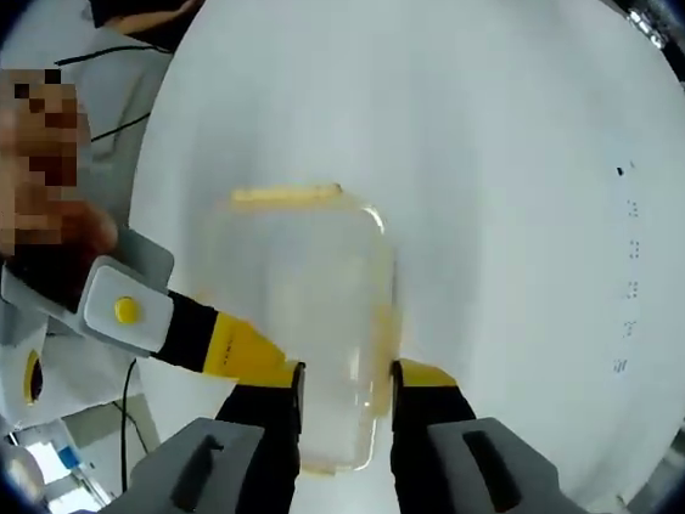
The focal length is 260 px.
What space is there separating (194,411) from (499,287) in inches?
13.58

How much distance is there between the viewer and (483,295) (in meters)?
0.173

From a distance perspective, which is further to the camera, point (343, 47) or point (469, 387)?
point (343, 47)

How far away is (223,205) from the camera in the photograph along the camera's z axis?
0.717 ft

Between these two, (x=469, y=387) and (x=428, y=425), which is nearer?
(x=428, y=425)

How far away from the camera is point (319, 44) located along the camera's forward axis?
20.0 cm

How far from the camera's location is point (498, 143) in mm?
169

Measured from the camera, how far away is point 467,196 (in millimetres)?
176

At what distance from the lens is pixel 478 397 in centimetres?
17.2

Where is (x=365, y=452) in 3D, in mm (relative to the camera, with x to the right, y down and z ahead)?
(22, 185, 191)

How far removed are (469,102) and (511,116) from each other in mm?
42

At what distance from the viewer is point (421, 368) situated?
0.319 feet

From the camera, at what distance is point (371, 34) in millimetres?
189

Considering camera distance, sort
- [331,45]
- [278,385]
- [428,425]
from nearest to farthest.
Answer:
[428,425]
[278,385]
[331,45]

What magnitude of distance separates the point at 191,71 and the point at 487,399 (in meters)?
0.502

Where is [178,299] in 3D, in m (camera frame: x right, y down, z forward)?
(-0.055, 0.015, 0.073)

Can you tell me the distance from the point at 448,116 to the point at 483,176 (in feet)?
0.193

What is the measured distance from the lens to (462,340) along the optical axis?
17.6 centimetres

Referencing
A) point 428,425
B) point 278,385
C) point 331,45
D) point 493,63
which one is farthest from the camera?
point 331,45

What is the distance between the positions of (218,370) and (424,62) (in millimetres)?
271

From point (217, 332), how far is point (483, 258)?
0.178 meters

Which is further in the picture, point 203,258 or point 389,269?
point 203,258

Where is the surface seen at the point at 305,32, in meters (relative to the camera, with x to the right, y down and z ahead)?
(-0.040, -0.250, 0.204)
